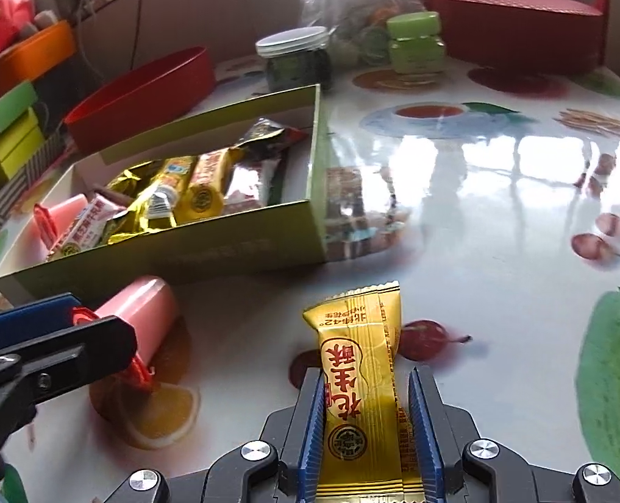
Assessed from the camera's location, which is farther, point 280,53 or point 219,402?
point 280,53

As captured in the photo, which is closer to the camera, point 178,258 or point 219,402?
point 219,402

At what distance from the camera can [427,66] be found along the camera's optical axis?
1.023ft

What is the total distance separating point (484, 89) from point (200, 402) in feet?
1.052

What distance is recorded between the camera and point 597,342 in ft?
0.365

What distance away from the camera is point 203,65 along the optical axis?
0.417 metres

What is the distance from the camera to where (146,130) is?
38.9cm

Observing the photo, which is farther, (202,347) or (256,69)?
(256,69)

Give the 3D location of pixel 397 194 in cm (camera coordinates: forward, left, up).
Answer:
(20.2, -4.7, 3.2)

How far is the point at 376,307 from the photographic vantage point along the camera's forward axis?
5.15 inches

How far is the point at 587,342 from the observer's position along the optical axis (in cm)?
11.3

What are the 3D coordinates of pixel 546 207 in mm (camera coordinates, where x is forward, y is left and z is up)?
(168, -122, 25)

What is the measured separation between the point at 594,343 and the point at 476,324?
5.0 cm

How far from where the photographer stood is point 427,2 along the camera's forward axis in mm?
352

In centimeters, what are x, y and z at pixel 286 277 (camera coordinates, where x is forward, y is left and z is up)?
(17.7, 1.1, -1.2)

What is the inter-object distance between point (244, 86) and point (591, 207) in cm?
39.5

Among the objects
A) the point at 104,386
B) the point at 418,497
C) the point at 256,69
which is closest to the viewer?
the point at 418,497

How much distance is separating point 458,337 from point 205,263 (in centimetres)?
12.1

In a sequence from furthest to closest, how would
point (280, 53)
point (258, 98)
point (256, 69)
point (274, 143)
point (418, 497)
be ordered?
point (256, 69), point (280, 53), point (258, 98), point (274, 143), point (418, 497)

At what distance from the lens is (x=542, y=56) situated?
29.6 cm

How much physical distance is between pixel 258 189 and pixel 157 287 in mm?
79

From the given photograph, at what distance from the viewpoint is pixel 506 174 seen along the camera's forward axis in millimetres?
194

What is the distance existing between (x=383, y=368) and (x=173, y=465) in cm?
9.3
